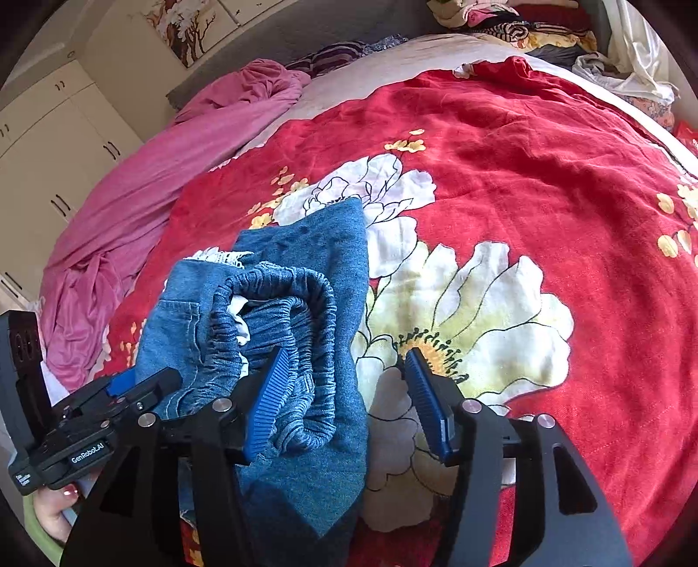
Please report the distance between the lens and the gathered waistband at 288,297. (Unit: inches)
Around 5.2 in.

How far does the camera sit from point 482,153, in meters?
Around 0.186 m.

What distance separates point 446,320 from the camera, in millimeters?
Around 130 mm.

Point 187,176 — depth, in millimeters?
Around 566 mm.

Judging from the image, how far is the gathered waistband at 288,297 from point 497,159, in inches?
Around 7.6 in.

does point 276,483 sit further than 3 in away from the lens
Yes.

